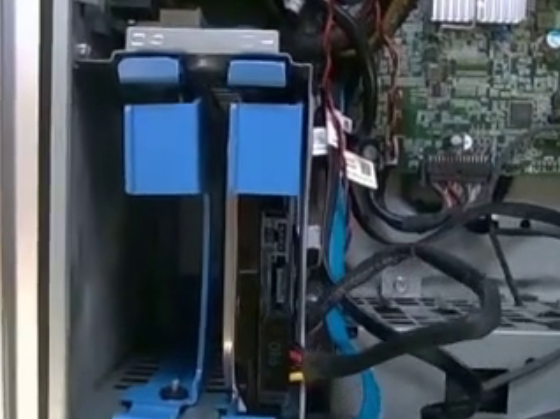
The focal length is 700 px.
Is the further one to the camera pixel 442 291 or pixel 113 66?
pixel 442 291

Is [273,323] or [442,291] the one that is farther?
[442,291]

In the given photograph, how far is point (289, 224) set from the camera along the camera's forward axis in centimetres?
20.9

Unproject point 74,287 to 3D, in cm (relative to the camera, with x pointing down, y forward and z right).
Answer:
(2.3, 20.5, -6.1)

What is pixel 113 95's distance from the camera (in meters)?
0.22

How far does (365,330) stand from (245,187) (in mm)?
82

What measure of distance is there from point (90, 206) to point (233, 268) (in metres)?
0.05

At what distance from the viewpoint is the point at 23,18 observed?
0.35 meters

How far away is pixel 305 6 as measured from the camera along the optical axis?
285 millimetres

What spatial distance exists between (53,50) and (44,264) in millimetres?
59

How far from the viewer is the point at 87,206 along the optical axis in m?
0.22

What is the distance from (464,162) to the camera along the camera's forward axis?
1.101ft

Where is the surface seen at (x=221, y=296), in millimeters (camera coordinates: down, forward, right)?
(31, 243, -21)

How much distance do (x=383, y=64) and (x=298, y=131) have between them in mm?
149

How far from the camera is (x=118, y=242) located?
0.859 feet

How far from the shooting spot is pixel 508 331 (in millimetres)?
264

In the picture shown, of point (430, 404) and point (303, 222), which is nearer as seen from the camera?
point (303, 222)

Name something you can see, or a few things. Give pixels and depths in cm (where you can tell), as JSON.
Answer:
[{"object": "disk", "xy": [265, 296], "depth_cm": 20.7}, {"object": "blue cable", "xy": [338, 247]}]
